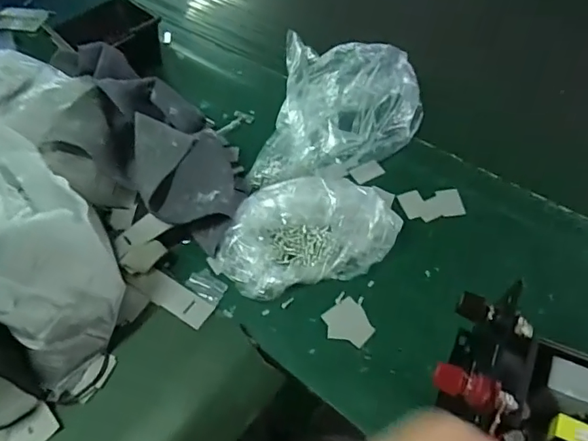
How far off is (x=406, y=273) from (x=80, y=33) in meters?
0.535

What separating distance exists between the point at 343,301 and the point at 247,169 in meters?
0.191

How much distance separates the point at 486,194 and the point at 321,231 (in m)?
0.175

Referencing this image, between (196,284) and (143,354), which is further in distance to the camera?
(196,284)

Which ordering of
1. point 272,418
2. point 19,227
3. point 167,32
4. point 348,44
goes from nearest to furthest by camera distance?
point 19,227 → point 272,418 → point 348,44 → point 167,32

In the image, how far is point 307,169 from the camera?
0.526 meters

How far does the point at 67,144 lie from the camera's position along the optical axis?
1.555 ft

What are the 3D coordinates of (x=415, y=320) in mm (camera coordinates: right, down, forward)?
(102, 85, 420)

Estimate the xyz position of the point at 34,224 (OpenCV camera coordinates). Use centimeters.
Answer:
(-18.1, 0.3, 34.7)

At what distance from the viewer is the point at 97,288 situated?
1.369 feet

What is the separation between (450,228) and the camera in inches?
18.92

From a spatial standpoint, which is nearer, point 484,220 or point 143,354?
point 143,354

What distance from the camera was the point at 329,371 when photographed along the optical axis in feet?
1.344

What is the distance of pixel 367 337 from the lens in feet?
1.377

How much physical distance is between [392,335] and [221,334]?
14.5 cm

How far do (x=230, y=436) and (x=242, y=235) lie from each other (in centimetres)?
17.0

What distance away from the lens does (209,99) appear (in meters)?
0.640

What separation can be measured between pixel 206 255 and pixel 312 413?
0.588 feet

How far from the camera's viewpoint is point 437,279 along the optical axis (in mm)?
442

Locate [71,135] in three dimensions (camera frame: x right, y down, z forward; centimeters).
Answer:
(-22.0, -8.4, 49.2)

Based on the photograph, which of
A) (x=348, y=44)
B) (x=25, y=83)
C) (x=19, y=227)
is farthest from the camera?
(x=348, y=44)

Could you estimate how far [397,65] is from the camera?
56.0cm

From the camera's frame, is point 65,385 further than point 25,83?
No
